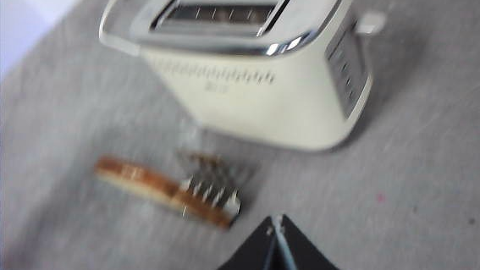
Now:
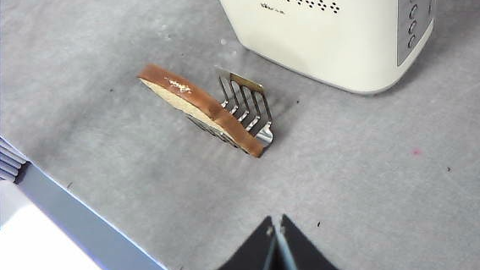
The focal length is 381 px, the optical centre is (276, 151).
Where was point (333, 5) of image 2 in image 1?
[268, 76]
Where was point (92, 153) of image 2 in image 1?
[59, 256]
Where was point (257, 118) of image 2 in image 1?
[223, 189]
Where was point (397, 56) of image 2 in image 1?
[342, 110]
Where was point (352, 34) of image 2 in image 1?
[294, 96]
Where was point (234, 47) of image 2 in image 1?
[193, 128]
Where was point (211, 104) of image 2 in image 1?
[170, 183]
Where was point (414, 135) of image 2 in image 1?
[376, 182]
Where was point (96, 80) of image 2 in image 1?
[61, 181]
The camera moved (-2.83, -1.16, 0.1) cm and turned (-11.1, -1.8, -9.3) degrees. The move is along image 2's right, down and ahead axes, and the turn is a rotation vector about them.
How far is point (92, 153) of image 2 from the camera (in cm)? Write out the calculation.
Same point in image 1: (59, 256)
Lens distortion: small
With the camera's turn undone = (59, 256) rotated by (11.1, 1.8, 9.3) degrees = (72, 145)
Disparity in x = 72 - 92 = -20 px
Pixels from centre = 72 - 276 = -204 px
Depth = (focal length · move right - pixels from centre · move ahead) / disparity = (381 · (-2.83) - (-204) · 0.1) / (-20) = (-1078.23 - (-20.4)) / (-20) = -1057.83 / (-20) = 52.9 cm
